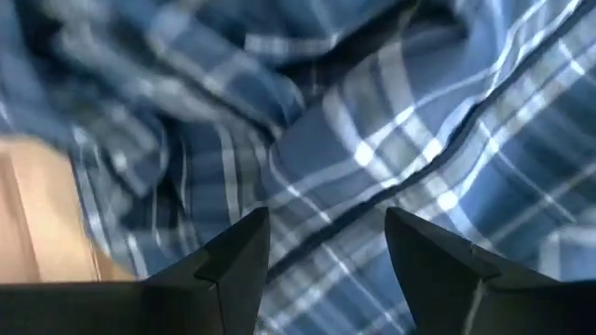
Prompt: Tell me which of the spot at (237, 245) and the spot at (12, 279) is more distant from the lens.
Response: spot at (12, 279)

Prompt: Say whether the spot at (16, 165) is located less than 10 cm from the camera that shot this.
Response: no

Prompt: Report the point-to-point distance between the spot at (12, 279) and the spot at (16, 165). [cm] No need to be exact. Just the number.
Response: 9

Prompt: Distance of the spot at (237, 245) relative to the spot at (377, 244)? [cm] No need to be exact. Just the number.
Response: 6

